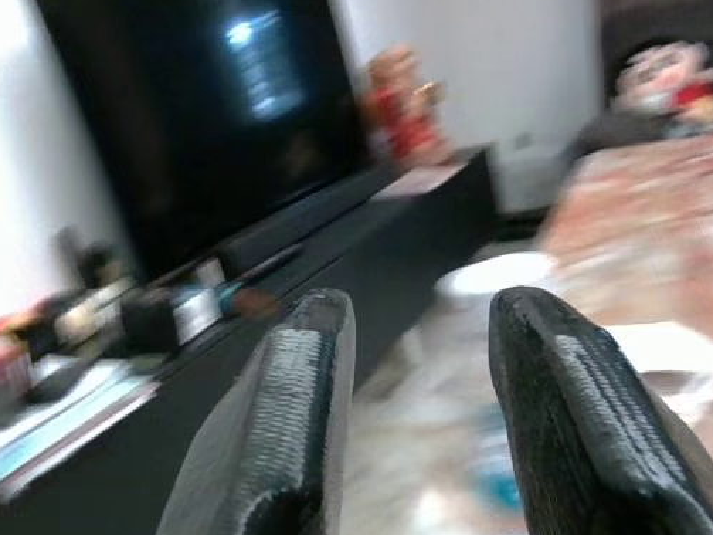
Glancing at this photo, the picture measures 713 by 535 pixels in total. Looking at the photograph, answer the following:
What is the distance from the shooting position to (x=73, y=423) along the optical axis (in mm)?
768

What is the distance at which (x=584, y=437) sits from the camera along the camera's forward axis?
6.0 centimetres

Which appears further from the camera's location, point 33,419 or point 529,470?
point 33,419

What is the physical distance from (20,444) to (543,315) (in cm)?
81.2

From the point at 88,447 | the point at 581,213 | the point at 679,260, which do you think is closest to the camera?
the point at 679,260

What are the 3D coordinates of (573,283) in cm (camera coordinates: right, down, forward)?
(18.3, 1.3, 47.7)

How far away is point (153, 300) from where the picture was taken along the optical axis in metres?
0.951

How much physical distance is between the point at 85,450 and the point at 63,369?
0.122m

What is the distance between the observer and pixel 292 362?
0.222 feet

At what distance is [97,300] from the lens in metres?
1.142

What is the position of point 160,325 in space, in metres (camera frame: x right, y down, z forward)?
(-0.316, 0.094, 0.946)

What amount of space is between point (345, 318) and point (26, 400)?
85.4 cm

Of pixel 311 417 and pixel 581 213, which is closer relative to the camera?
pixel 311 417

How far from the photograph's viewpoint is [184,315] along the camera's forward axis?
0.943 metres

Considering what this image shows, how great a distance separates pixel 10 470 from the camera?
2.329 ft

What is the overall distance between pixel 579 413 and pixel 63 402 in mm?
858

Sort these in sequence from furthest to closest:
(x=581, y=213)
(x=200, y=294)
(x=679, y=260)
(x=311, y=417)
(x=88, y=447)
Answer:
(x=200, y=294) → (x=88, y=447) → (x=581, y=213) → (x=679, y=260) → (x=311, y=417)

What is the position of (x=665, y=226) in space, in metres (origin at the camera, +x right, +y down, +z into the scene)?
(0.300, -0.040, 0.545)

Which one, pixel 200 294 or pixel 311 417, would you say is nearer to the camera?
pixel 311 417

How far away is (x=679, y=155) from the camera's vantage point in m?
0.782

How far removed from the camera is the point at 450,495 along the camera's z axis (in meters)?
0.287

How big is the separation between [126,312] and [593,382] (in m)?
0.994
